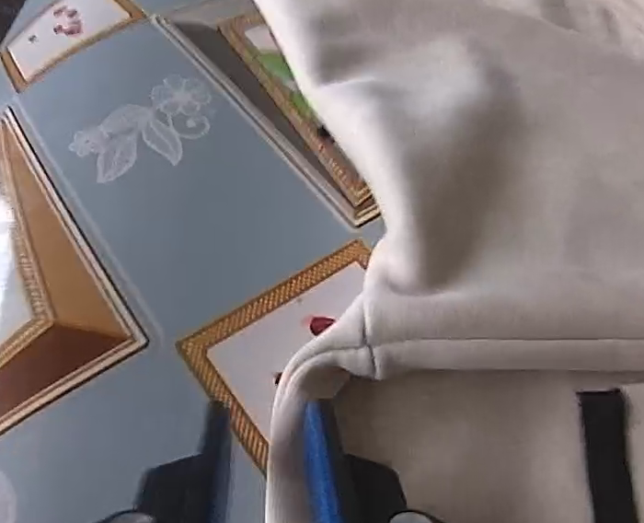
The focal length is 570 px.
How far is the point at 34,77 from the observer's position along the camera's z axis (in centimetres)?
21.0

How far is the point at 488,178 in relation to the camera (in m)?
0.18

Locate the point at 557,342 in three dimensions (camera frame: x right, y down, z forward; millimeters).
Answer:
(65, 21, 144)

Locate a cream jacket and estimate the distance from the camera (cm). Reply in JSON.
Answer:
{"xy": [583, 181], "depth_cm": 19.8}

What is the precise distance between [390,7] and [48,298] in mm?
180

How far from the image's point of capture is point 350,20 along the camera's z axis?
8.71 inches

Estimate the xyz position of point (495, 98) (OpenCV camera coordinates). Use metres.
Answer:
(0.069, -0.064, 0.210)

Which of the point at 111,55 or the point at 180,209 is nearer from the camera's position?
the point at 180,209

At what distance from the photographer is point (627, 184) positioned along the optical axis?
20.6 centimetres

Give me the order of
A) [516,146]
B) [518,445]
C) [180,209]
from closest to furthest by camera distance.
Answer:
[518,445]
[180,209]
[516,146]

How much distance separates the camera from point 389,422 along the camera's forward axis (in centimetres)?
13.8

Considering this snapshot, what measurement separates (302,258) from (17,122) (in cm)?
12.7

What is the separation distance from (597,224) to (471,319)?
0.264 ft

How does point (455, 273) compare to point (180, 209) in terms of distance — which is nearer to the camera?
point (455, 273)

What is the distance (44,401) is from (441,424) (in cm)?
10.5

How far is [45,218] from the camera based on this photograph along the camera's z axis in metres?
0.17

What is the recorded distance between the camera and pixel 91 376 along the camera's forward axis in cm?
14.0

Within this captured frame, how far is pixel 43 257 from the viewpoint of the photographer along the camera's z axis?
0.16 meters
